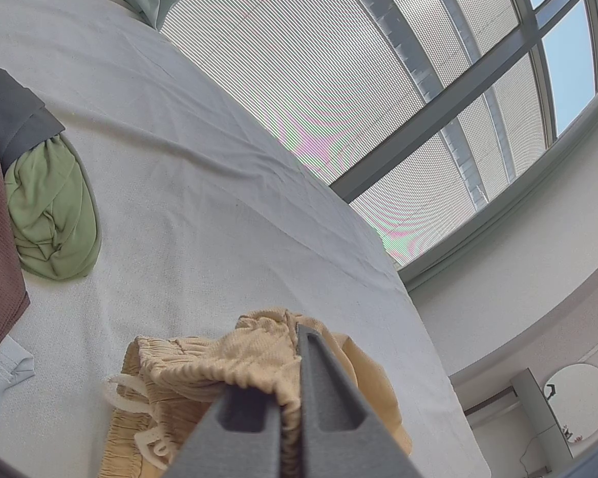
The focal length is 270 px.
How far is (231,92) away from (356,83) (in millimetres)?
613

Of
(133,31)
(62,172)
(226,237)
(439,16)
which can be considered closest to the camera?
(62,172)

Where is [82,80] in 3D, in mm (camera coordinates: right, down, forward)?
(-357, -245, 299)

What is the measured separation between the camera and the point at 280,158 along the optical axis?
97.7 cm

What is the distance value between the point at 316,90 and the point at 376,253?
2.763 feet

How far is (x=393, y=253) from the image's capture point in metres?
1.99

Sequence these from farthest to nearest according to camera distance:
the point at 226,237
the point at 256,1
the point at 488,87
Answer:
the point at 488,87 → the point at 256,1 → the point at 226,237

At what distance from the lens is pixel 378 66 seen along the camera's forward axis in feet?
3.62

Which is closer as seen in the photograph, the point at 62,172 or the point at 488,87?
the point at 62,172

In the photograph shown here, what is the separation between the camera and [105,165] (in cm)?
28.7

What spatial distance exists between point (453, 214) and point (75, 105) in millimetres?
2165

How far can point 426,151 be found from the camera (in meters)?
1.42

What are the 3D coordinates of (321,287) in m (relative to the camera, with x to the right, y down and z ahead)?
(0.051, 0.111, 0.605)

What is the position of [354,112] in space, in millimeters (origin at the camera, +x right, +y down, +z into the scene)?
(298, -651, 1265)

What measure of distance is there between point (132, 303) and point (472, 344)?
212.8 centimetres

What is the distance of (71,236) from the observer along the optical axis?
188mm

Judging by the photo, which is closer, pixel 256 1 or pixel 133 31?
pixel 133 31

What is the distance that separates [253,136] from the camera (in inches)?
34.81

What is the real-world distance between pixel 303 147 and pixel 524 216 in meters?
1.77

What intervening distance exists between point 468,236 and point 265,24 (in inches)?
76.46

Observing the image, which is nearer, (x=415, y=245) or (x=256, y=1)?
(x=256, y=1)

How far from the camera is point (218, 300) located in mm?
341

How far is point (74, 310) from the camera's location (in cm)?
18.6
